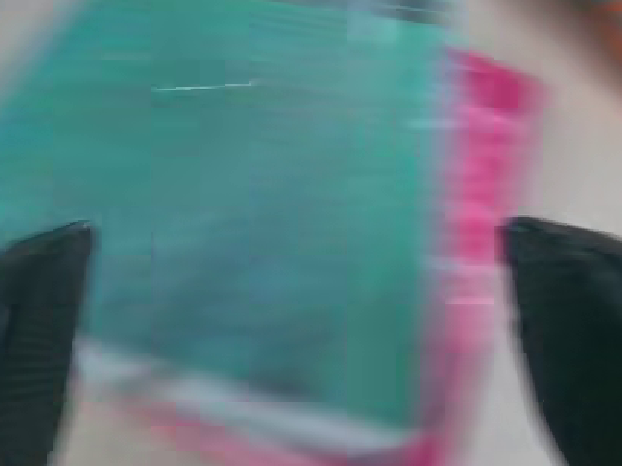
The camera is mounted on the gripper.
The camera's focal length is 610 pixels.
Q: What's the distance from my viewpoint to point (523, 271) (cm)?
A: About 9.7 centimeters from the camera.
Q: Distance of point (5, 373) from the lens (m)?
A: It's roughly 0.064 meters from the lens.
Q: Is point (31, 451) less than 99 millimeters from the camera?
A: yes
